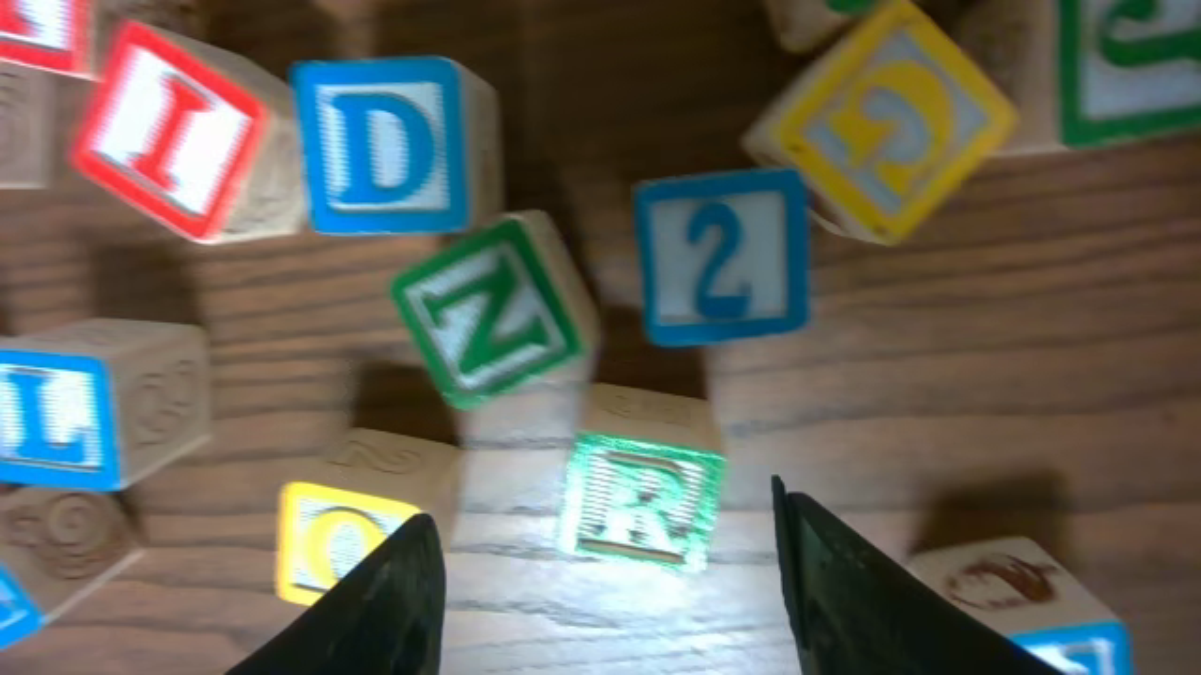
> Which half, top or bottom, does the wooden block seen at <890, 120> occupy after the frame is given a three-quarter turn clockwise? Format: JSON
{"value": "top"}
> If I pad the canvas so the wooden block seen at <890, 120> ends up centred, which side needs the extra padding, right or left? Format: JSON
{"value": "right"}
